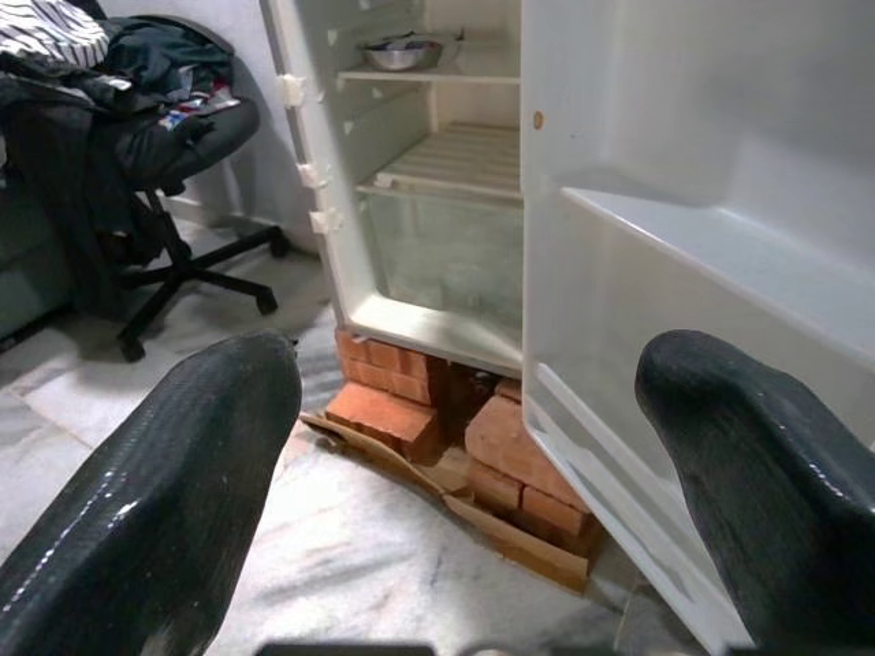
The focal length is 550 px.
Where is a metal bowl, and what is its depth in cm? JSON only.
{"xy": [424, 55], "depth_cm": 75.9}
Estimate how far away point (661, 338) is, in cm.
9.9
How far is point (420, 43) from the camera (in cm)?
76.5
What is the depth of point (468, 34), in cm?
94.0
